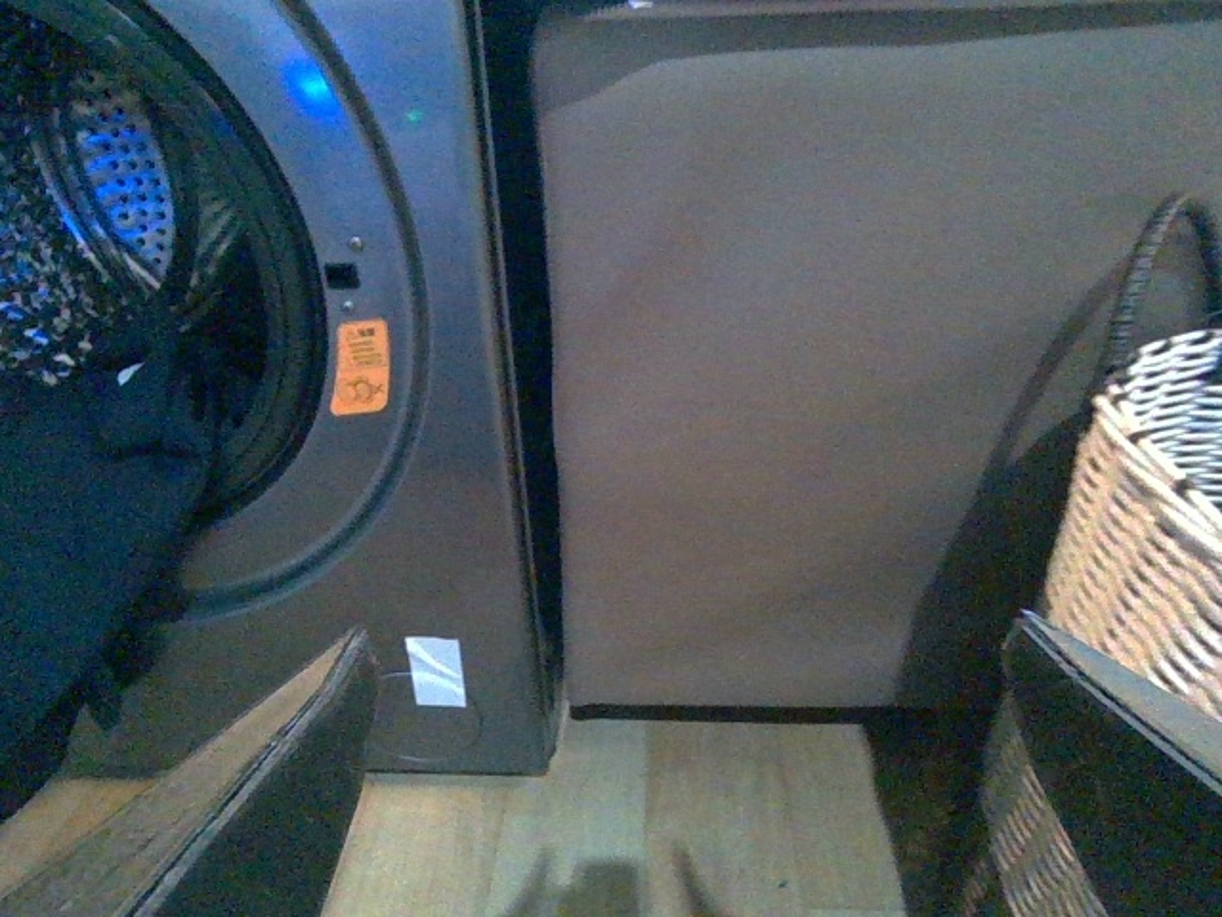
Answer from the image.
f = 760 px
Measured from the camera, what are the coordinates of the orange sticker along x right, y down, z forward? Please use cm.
[-13.2, -5.0, 40.2]
